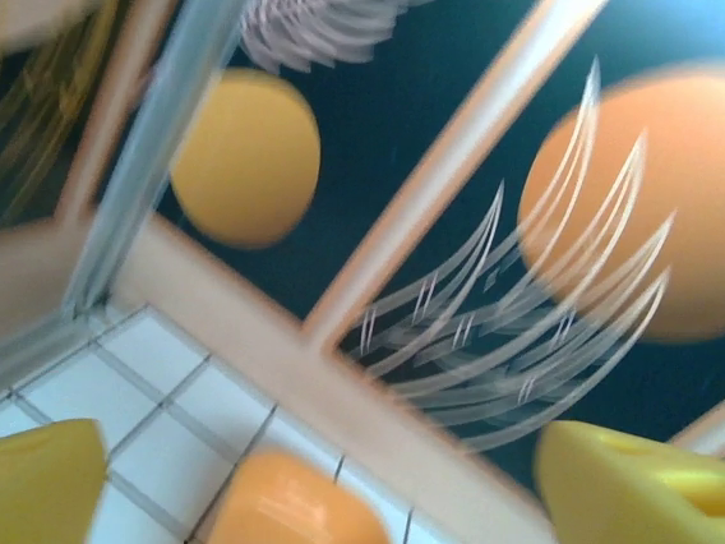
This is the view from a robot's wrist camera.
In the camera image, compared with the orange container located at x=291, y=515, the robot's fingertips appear higher.
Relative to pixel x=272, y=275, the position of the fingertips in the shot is lower.
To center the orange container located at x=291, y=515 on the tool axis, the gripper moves 1 inch left and 14 inches down.
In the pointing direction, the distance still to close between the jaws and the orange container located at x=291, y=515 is 10 inches.
